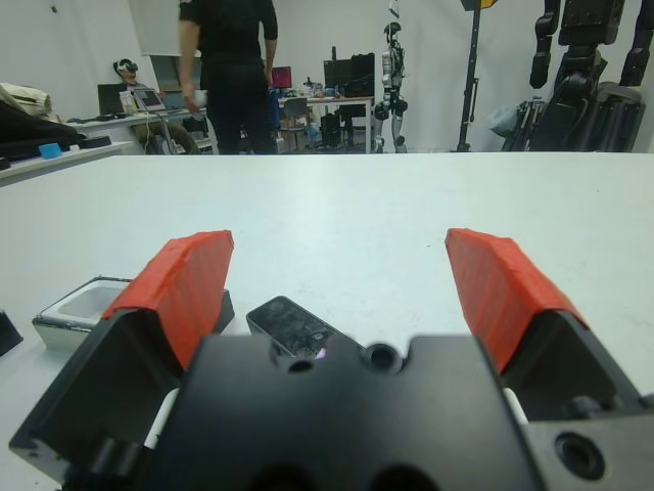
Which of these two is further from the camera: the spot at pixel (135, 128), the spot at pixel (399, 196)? spot at pixel (135, 128)
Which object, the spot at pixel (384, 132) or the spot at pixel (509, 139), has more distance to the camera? spot at pixel (384, 132)
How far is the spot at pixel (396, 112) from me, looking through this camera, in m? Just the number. 2.77
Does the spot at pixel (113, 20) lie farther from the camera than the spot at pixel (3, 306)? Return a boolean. True
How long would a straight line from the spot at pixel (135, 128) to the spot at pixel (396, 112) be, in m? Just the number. 2.43
